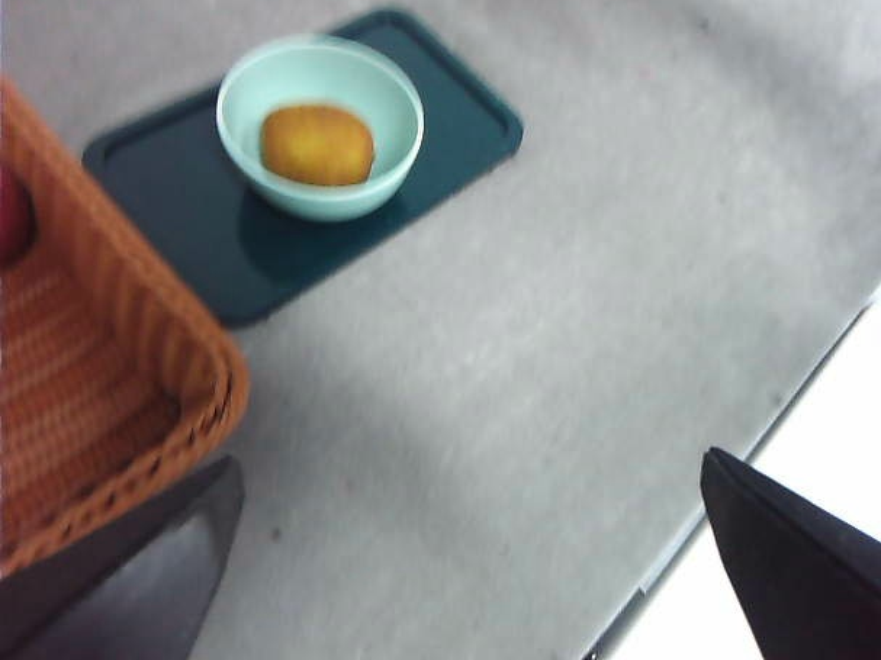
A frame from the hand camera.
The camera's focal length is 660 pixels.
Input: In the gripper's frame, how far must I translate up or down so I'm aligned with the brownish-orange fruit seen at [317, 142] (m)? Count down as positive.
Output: -0.03
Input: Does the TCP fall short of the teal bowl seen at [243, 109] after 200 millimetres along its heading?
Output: yes
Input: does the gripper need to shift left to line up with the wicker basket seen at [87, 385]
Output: yes
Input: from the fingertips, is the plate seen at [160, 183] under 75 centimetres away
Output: yes
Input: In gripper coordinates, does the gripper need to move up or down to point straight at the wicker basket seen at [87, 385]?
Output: down
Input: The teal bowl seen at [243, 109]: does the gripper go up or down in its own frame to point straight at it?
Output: up
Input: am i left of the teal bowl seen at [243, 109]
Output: no
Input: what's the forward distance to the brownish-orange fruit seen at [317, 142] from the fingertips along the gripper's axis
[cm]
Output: 31
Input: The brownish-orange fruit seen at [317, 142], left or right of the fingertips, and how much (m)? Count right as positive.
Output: -0.10
